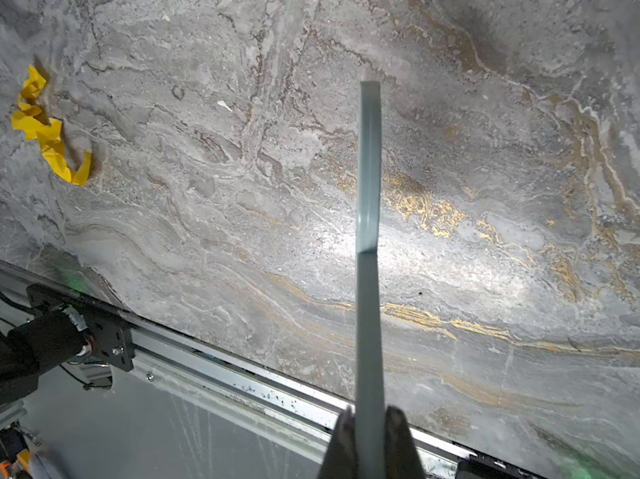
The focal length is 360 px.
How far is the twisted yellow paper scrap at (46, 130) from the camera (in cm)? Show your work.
Actual size ≈ 12.2 cm
Edge pixels: (21, 90), (81, 186)
Size in the image = sqrt((81 - 21)^2 + (186 - 90)^2) = 113 px
Distance = focal length * actual size / size in the image = 360 * 12.2 / 113 = 38.9 cm
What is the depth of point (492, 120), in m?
0.222
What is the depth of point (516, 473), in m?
0.292
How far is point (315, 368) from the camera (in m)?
0.346
